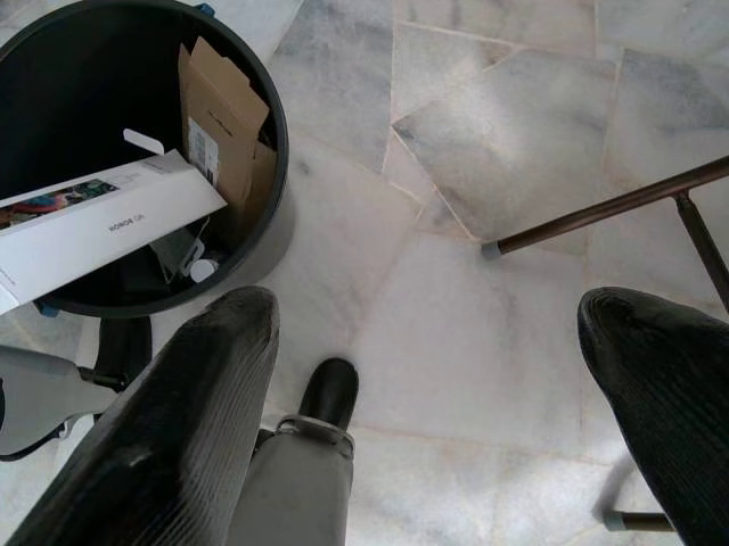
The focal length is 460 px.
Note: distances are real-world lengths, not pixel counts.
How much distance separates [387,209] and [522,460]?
41.2 cm

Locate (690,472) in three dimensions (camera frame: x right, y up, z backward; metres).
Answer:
(0.048, -0.030, -0.068)

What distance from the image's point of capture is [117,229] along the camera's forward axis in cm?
46.9

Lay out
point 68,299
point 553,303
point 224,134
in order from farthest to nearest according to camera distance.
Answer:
point 553,303 → point 224,134 → point 68,299

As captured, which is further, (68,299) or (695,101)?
(695,101)

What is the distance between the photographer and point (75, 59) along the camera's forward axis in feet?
1.47

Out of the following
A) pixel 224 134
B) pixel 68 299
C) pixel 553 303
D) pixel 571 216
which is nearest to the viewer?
pixel 68 299

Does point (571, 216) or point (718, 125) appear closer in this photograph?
point (571, 216)

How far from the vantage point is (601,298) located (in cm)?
9.2

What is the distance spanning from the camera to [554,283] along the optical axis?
2.254ft

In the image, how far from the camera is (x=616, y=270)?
0.69 m

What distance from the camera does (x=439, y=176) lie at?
2.281 ft

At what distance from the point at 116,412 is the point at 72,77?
52.2 cm

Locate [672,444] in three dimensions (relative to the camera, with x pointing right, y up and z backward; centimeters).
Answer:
(4.8, -2.7, -7.1)

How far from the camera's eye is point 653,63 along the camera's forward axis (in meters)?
0.72

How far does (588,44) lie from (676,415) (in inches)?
31.71

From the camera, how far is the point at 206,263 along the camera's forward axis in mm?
548

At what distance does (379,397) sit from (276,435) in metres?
0.39

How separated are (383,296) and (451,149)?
24.5cm

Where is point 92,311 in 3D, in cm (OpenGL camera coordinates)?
(-21.9, -3.5, -37.7)

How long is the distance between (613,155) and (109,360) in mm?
799

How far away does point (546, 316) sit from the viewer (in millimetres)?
682
